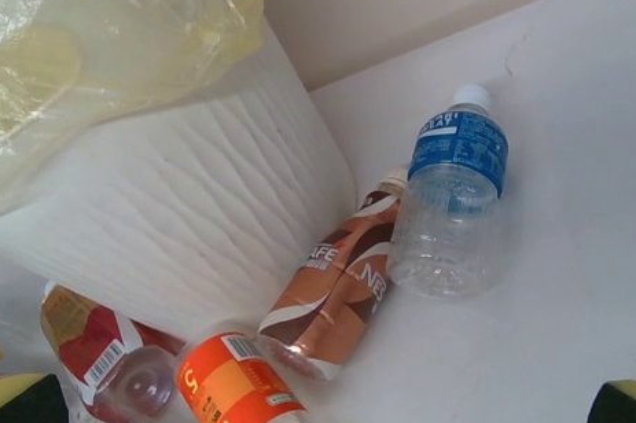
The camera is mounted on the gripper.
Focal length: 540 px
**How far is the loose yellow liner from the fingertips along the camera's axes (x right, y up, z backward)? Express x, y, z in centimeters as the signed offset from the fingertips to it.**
[-10.6, 10.7, -11.2]

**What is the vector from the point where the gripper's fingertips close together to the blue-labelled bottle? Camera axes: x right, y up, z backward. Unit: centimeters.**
[8.7, 4.6, -25.2]

